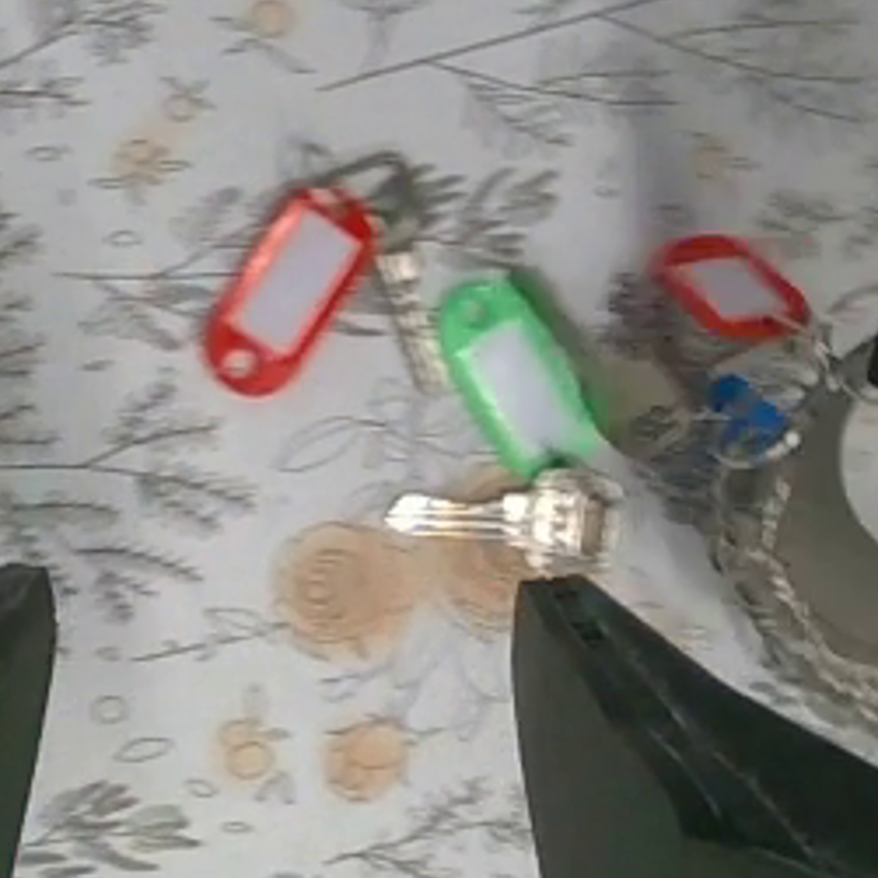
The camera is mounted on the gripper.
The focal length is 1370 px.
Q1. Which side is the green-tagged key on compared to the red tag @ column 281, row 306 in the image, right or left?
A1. Right.

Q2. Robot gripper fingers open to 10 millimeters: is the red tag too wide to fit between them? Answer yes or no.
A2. Yes.

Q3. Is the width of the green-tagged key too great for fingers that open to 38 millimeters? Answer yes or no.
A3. No.

